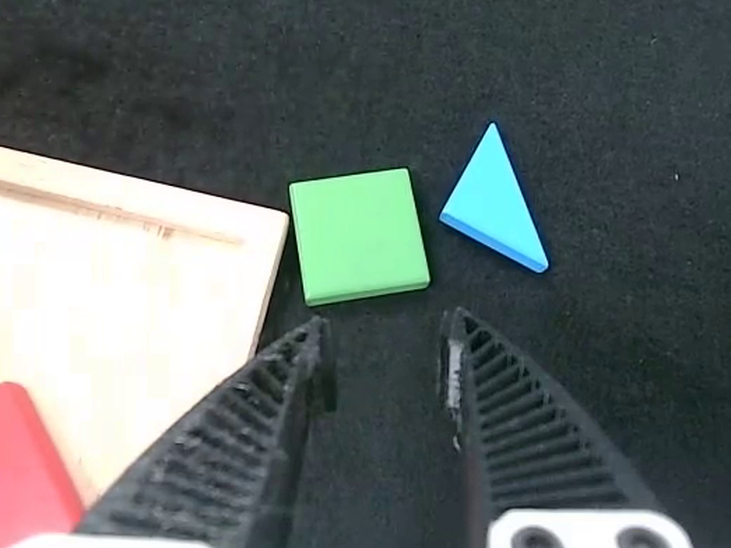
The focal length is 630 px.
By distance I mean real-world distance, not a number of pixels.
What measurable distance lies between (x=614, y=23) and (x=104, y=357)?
0.194m

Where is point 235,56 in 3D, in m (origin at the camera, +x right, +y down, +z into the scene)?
(-0.042, -0.070, 0.206)

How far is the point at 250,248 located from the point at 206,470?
0.331 ft

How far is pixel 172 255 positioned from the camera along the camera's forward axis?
18.5 cm

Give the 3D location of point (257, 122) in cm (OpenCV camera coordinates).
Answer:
(-3.4, -4.8, 19.9)

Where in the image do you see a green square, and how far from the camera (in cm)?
(358, 235), 18.0 cm

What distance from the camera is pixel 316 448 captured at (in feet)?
0.565

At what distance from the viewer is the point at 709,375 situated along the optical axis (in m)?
0.180

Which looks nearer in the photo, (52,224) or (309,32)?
(52,224)

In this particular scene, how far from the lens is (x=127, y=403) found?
0.174 m

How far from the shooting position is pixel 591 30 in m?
0.212

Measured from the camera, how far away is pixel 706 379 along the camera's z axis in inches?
7.08

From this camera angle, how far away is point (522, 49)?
20.9 cm

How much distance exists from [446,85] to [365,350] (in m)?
0.090

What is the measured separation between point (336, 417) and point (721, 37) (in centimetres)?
18.1

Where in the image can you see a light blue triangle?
[494, 202]

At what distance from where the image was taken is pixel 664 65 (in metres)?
0.209

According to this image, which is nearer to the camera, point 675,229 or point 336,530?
point 336,530

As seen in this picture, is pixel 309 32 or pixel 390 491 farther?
pixel 309 32
